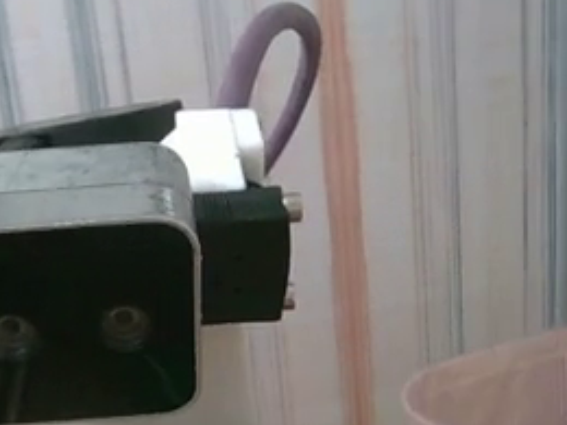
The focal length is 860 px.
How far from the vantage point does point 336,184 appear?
2.765ft

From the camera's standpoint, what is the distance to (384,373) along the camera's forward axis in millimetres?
891

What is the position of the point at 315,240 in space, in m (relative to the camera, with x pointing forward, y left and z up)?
(0.844, -0.029, -0.029)

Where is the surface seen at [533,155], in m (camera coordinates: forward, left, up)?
(0.911, -0.244, 0.053)

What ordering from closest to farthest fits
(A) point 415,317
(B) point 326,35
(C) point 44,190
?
(C) point 44,190, (B) point 326,35, (A) point 415,317

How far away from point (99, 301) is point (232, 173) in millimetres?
31

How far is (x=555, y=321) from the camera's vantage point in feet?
3.121

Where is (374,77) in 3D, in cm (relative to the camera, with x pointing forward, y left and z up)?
(84.1, -8.1, 12.3)

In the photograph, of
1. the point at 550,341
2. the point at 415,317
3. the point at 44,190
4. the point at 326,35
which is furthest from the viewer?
the point at 415,317

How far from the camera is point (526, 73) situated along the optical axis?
35.25 inches

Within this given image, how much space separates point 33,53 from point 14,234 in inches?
25.43

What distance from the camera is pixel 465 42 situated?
2.847 ft

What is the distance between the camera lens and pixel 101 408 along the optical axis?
13.8 centimetres

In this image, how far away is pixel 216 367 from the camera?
0.516ft

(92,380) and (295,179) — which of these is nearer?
(92,380)

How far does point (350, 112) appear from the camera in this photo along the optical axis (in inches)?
32.96

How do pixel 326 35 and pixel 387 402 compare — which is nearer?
pixel 326 35

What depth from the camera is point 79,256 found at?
0.121m

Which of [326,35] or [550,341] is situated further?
[326,35]

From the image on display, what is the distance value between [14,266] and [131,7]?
0.662 meters

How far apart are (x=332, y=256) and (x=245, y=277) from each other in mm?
719

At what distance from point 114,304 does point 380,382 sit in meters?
0.791

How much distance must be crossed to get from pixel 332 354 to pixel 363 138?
0.213m
